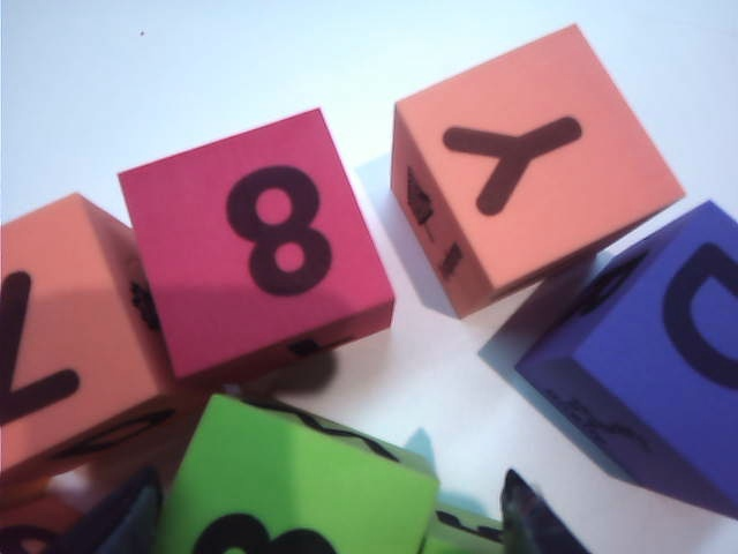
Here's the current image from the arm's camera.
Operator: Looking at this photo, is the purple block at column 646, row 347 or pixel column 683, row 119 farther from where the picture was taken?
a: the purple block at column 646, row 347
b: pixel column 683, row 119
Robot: b: pixel column 683, row 119
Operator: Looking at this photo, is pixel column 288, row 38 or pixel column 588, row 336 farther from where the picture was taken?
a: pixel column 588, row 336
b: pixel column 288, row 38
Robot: b: pixel column 288, row 38
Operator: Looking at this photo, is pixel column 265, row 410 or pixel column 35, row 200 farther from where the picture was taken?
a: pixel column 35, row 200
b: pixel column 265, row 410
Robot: a: pixel column 35, row 200
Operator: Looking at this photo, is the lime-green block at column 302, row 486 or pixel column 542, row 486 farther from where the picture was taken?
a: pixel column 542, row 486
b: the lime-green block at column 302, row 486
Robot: a: pixel column 542, row 486
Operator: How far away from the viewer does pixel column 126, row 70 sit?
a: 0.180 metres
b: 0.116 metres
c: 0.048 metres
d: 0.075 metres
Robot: a: 0.180 metres
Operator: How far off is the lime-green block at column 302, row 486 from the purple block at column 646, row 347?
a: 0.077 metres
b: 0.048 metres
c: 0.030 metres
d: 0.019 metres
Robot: a: 0.077 metres
